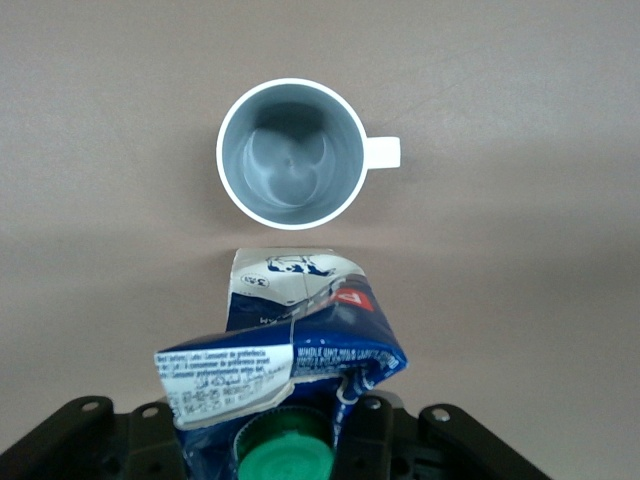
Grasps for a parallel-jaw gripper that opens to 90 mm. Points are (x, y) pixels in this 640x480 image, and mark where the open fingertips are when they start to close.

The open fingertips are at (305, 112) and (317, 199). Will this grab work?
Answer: No

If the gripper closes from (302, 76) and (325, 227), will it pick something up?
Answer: Yes

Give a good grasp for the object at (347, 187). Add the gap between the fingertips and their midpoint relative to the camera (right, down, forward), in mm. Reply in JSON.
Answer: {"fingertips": [[273, 78], [293, 232]], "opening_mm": 90, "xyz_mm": [-23, -51, 229]}

